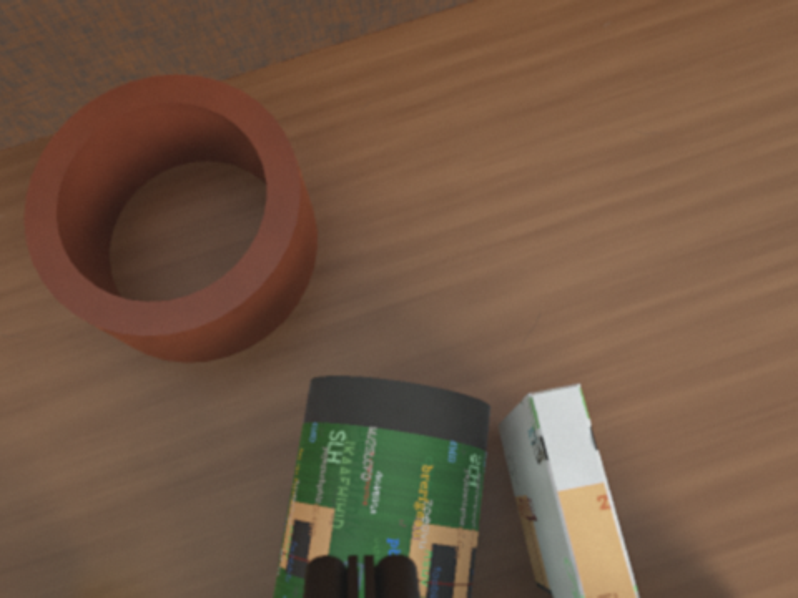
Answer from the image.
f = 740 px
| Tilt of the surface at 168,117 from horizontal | 90 degrees |
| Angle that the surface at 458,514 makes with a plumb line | 41 degrees |
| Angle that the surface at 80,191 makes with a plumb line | 0 degrees |
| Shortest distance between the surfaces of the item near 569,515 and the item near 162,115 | 3.6 inches |
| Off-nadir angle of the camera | 16 degrees |
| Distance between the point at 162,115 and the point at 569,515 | 7.9 inches |
